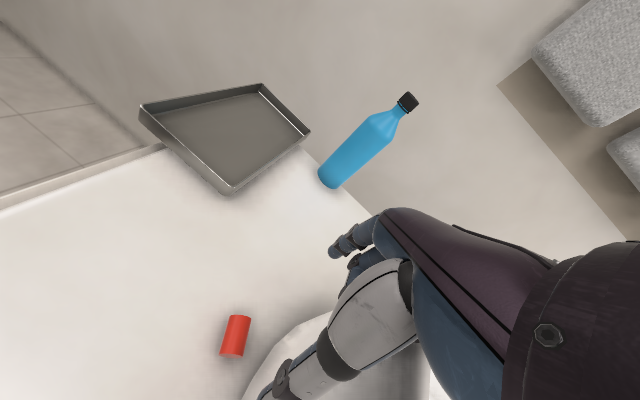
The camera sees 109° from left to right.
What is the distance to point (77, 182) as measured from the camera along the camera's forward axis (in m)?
0.222

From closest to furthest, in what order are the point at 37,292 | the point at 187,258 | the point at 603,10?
the point at 37,292 → the point at 187,258 → the point at 603,10

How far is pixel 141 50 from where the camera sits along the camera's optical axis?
0.913 m

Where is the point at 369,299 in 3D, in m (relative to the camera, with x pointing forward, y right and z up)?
(0.072, 0.016, -0.031)

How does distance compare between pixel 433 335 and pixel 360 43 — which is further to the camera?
pixel 360 43

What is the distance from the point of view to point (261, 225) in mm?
323

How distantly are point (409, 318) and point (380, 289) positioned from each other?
0.011 m

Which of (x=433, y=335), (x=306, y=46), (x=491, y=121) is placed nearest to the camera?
(x=433, y=335)

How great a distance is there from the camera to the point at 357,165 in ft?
1.416

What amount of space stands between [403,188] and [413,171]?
0.073 meters

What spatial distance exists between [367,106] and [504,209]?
21.89 inches

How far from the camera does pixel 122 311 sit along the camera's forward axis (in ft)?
0.624

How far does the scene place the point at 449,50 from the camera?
1.958 feet

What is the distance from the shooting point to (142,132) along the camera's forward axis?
1.150 metres

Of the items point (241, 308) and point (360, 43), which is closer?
point (241, 308)

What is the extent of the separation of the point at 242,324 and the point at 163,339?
0.210 feet

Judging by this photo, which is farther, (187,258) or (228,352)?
(187,258)

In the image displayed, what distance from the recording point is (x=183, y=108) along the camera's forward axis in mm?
347

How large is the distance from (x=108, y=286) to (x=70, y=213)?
0.075 meters

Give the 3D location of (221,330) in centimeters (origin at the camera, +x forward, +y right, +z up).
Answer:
(22.6, -9.7, -12.8)

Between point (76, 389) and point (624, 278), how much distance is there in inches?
10.53

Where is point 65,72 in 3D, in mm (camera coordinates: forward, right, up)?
(1122, -1240, 621)

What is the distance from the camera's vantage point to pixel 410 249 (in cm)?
7.7
